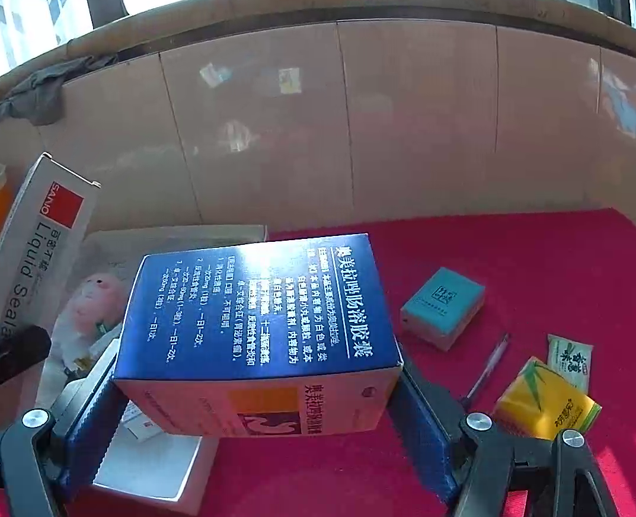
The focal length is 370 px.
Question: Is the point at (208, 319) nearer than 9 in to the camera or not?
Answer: yes

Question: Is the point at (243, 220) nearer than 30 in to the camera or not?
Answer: yes

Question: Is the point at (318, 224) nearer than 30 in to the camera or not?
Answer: yes

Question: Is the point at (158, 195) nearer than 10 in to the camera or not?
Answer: no

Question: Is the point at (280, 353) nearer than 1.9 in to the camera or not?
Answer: no

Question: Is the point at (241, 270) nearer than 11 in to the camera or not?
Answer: yes

